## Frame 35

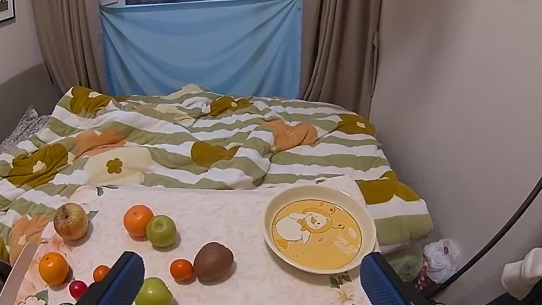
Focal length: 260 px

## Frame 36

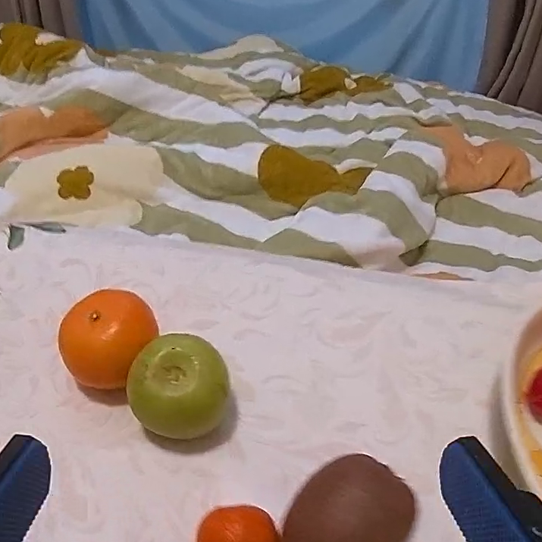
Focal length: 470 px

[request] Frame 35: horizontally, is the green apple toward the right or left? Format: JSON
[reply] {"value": "left"}
